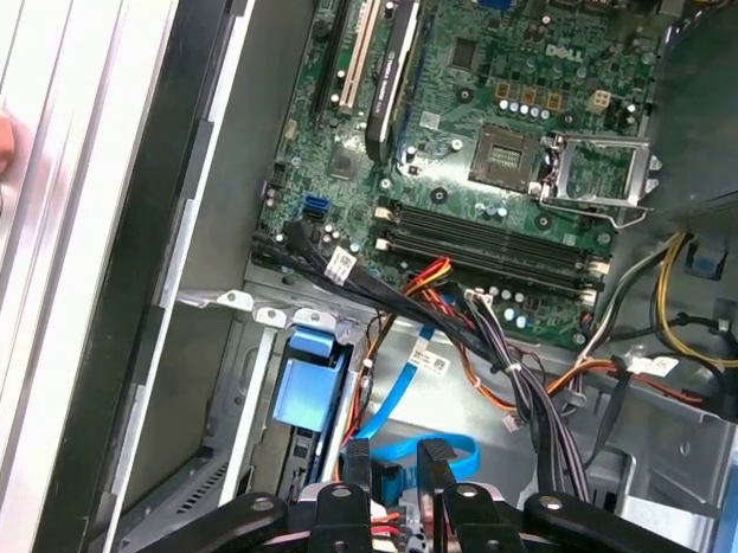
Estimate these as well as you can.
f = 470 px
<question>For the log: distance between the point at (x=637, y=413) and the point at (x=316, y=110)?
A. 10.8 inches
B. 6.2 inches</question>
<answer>A. 10.8 inches</answer>
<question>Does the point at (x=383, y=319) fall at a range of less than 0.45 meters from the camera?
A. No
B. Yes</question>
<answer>B. Yes</answer>
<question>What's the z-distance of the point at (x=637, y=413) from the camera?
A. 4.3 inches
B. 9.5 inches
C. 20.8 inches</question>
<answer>B. 9.5 inches</answer>
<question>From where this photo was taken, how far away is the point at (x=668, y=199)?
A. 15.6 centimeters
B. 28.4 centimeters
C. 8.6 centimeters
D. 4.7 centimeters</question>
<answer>B. 28.4 centimeters</answer>
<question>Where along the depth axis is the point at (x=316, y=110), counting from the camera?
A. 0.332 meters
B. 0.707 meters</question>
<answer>A. 0.332 meters</answer>
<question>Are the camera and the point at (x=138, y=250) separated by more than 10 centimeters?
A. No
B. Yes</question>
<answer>B. Yes</answer>
